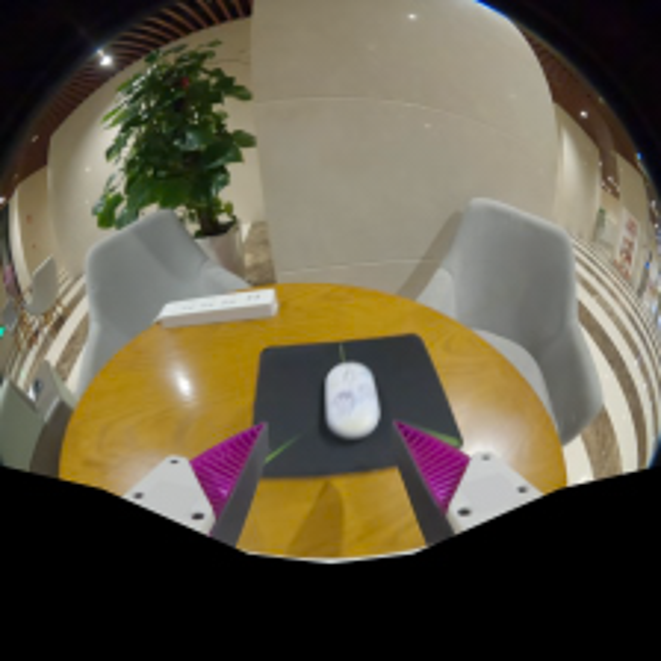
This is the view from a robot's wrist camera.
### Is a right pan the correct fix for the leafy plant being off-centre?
no

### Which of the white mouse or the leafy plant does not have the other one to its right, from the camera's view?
the white mouse

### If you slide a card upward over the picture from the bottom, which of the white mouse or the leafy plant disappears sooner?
the white mouse

